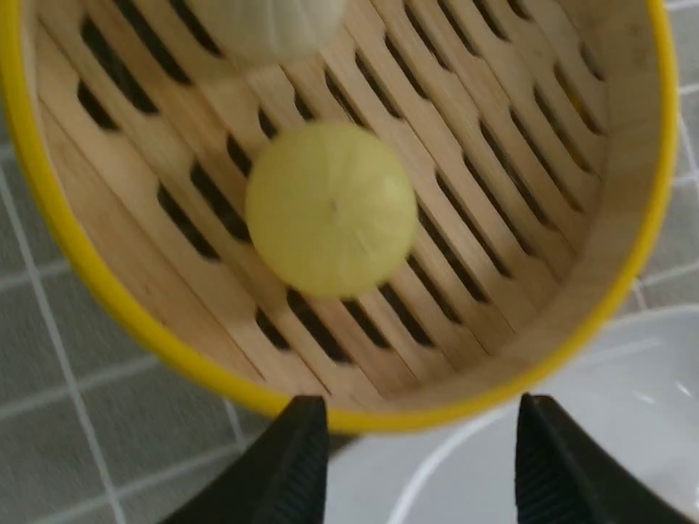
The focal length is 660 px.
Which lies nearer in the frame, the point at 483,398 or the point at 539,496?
the point at 539,496

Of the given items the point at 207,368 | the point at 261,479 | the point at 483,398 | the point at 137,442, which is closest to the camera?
the point at 261,479

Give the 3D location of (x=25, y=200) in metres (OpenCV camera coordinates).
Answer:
(-0.115, -0.022, 0.244)

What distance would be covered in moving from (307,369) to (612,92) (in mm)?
166

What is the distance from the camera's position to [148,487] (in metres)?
0.253

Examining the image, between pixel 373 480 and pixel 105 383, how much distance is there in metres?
0.108

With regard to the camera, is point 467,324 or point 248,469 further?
point 467,324

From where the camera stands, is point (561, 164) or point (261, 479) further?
point (561, 164)

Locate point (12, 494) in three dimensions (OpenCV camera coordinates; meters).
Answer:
(-0.118, 0.082, 0.241)

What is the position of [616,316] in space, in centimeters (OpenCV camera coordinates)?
(12.6, 2.6, 30.3)

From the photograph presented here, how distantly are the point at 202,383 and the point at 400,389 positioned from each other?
81 mm

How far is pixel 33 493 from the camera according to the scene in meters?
0.243

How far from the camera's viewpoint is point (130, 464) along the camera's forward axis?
25.2cm

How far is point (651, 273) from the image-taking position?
0.324 m

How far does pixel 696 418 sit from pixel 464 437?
0.137 m

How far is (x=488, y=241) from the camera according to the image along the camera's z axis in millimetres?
260

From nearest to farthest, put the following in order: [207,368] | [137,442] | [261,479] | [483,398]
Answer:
[261,479] → [207,368] → [483,398] → [137,442]

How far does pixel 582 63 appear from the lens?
27.0 cm

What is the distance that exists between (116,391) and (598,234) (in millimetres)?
196

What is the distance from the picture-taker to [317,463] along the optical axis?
0.104 meters

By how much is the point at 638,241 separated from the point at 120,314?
0.177 m

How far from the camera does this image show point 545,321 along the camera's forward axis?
9.90 inches

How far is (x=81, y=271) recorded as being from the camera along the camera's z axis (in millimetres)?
187
